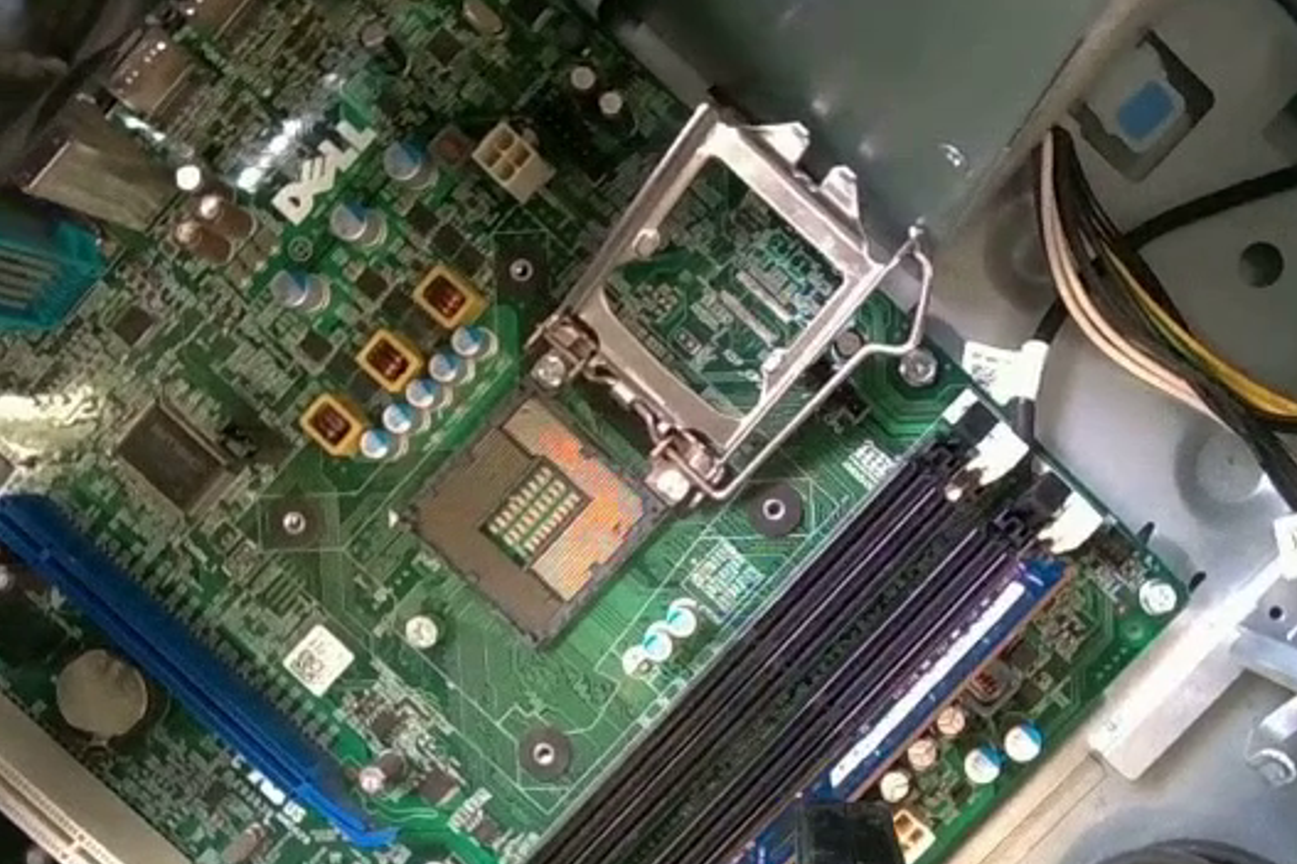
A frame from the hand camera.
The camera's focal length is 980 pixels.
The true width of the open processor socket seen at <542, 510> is 4.0 centimetres.
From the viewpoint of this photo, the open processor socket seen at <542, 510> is 21.3 centimetres away.
